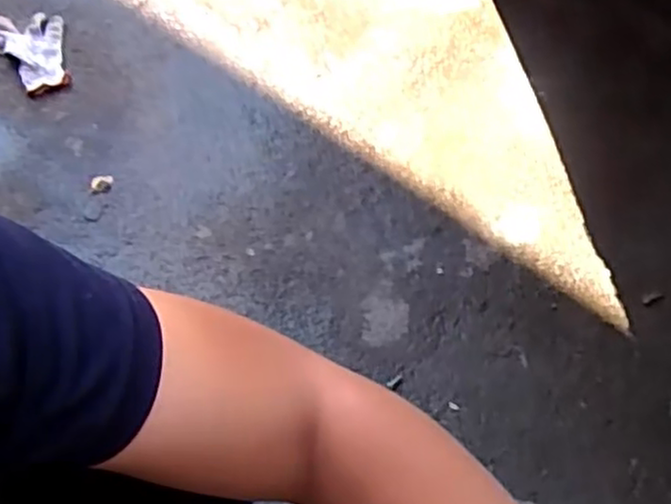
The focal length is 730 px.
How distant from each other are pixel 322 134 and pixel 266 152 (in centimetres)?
9.0

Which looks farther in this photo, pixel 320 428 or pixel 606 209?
pixel 606 209

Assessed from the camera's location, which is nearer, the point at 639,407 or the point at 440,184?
the point at 639,407

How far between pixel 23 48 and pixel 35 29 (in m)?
0.057

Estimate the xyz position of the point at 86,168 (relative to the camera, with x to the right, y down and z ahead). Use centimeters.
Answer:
(-35.3, -11.8, 102.3)

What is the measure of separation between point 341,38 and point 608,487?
0.778 meters

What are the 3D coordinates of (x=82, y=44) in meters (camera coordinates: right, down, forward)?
(-0.404, -0.330, 1.153)

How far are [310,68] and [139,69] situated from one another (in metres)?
0.270

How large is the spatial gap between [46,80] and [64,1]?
0.205 m

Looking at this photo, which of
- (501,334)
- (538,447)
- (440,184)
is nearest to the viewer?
(538,447)

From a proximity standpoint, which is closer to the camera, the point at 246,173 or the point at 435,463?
the point at 435,463

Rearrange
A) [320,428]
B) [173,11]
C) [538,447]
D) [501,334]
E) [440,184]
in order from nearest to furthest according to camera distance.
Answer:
[320,428], [538,447], [501,334], [440,184], [173,11]

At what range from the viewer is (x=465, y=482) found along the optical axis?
15.26 inches

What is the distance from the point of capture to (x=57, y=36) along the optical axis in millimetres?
1138

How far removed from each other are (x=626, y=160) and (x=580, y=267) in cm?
21.6

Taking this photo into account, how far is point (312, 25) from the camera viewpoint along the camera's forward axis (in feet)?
3.931

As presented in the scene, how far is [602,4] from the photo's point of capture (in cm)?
125.0

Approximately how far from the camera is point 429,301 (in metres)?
0.967

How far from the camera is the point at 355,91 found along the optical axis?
1.150 metres

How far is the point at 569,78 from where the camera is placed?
1.175 m

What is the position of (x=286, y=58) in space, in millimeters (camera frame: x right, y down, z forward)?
(-79, -310, 1165)

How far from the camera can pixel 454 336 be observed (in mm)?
950

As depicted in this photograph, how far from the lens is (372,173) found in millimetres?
1069
